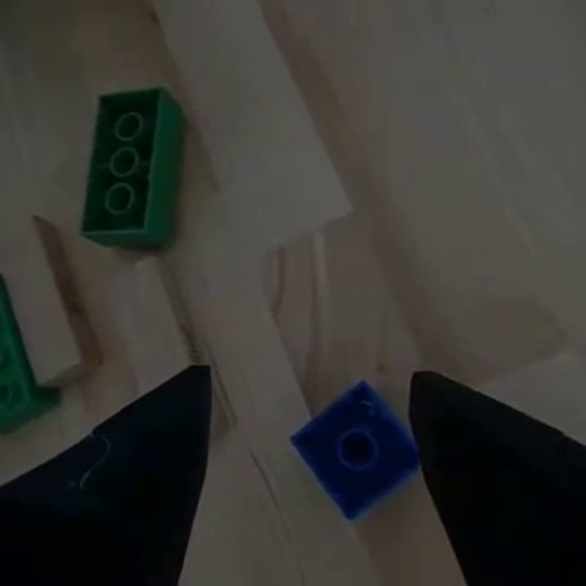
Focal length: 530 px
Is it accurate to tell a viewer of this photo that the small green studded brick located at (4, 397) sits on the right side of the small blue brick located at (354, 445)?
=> No.
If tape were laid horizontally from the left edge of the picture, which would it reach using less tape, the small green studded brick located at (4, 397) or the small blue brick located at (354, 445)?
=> The small green studded brick.
